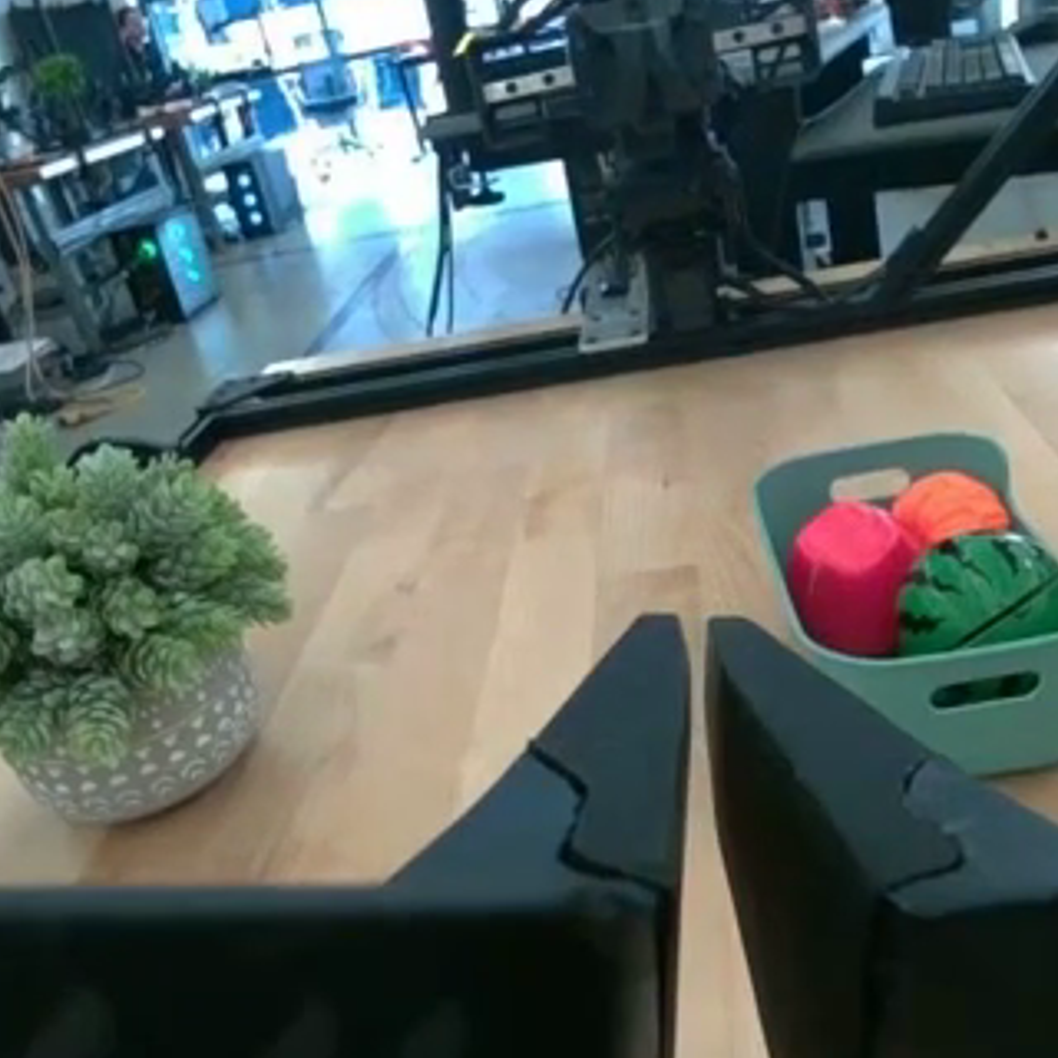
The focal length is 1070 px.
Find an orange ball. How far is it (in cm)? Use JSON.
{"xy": [950, 507], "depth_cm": 41.7}
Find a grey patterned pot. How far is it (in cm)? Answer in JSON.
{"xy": [193, 735], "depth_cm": 40.0}
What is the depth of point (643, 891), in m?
0.057
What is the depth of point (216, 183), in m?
4.859
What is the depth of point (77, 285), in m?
4.284
